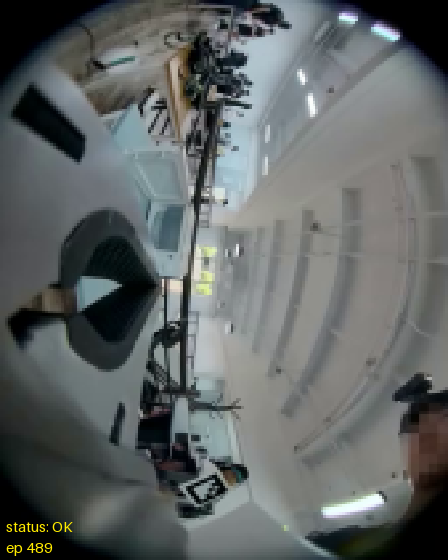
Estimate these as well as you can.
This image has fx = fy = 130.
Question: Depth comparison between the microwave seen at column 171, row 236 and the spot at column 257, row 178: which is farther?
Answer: The more distant is the spot at column 257, row 178.

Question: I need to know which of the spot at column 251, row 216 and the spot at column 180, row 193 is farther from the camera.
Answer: The more distant is the spot at column 251, row 216.

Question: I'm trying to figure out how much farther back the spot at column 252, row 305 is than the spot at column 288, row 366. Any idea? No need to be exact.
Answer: About 2.6 m further away.

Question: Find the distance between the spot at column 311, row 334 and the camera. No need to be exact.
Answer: About 2.8 m.

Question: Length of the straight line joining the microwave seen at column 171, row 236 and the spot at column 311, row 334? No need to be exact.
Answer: About 3.6 m.

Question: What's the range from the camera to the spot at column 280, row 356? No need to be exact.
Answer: 3.9 m or so.

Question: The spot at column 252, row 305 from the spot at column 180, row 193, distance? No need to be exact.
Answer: It comes to 5.8 m.

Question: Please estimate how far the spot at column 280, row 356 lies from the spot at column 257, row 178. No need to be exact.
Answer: It comes to 6.7 m.

